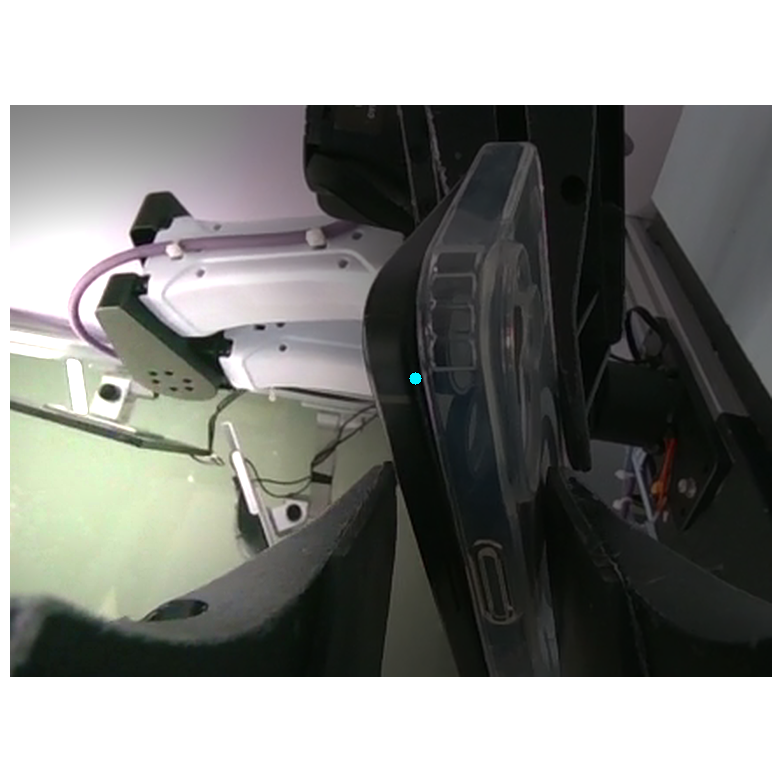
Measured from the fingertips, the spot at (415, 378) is 5 cm away.
